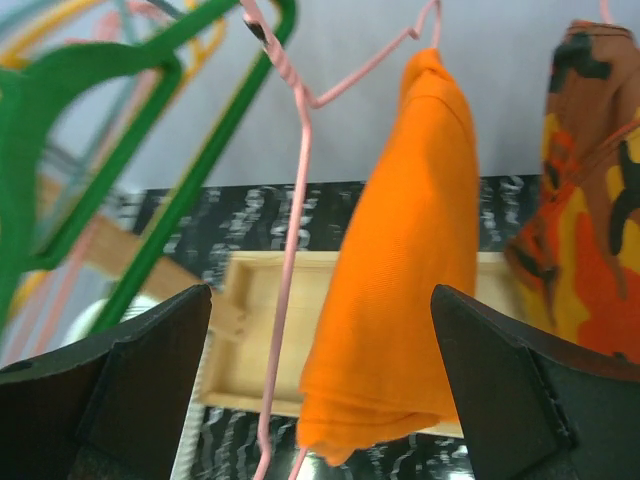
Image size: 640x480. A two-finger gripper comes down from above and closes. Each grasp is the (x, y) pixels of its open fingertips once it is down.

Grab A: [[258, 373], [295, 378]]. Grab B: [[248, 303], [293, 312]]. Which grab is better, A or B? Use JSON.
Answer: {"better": "A", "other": "off_balance"}

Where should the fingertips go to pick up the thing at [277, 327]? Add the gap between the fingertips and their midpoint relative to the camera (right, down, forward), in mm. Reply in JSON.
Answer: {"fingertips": [[261, 373], [293, 381]], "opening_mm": 38, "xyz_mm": [-50, 142, 417]}

